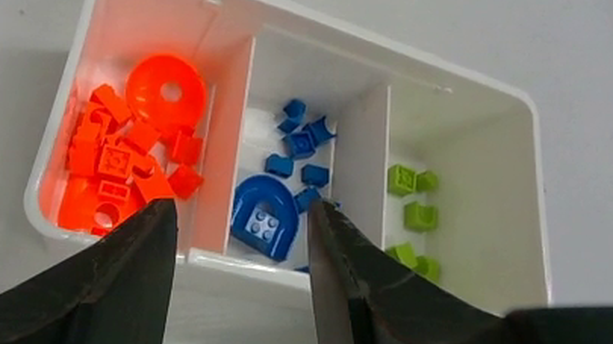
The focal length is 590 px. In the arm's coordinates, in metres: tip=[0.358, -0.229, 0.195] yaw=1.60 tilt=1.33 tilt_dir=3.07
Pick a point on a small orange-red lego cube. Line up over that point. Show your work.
Small orange-red lego cube: pixel (183, 179)
Going straight down, the gripper lands at: (117, 313)
Error right in the picture ≈ 0.026 m
Error up in the picture ≈ 0.073 m
Picture right, in the arm's axes = (cos(yaw), sin(yaw)) = (cos(1.60), sin(1.60)) = (-0.029, 1.000)
Picture up, in the arm's axes = (-sin(yaw), cos(yaw)) = (-1.000, -0.029)
Move = error right × picture right + error up × picture up = 0.026 × (-0.029, 1.000) + 0.073 × (-1.000, -0.029) = (-0.074, 0.024) m
Goal = tip + move = (0.358, -0.229) + (-0.074, 0.024) = (0.284, -0.205) m
Length of the move = √((-0.074)² + 0.024²) = 0.078 m
Lined up before moving (within 0.02 m)? 0.078 ≥ 0.02, so no
